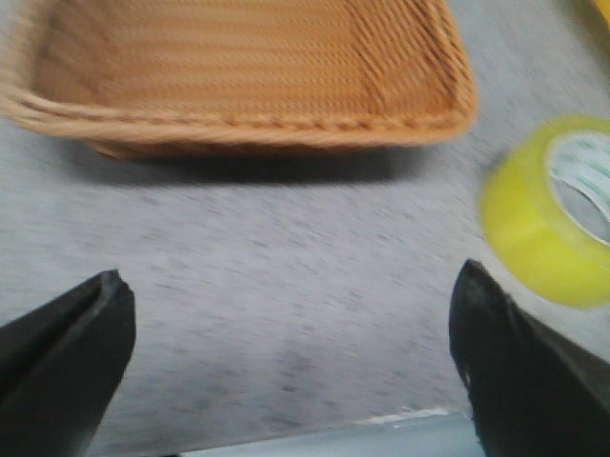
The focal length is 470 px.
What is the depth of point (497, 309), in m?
0.089
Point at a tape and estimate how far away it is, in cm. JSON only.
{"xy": [545, 202], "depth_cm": 25.0}
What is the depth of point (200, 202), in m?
0.267
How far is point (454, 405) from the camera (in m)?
0.236
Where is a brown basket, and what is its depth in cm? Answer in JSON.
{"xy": [140, 78], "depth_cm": 29.2}
